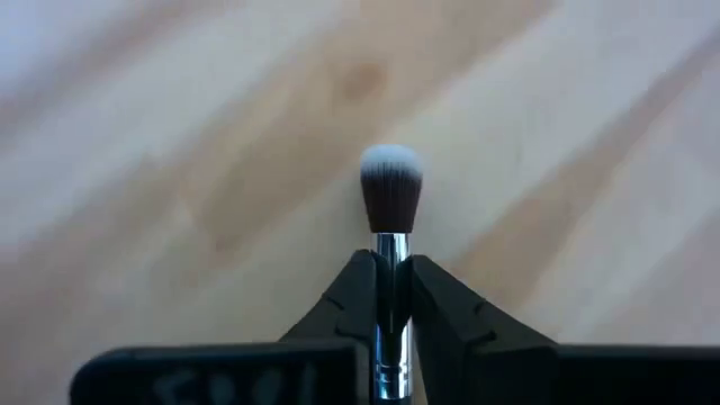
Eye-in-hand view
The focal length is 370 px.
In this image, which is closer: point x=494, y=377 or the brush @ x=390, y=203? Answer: point x=494, y=377
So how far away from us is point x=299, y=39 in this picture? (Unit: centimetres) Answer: 12.1
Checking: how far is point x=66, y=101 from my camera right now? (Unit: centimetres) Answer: 11.3
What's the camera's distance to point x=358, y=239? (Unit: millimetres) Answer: 118
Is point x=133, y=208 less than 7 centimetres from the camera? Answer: No
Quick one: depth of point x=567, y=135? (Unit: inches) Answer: 5.0
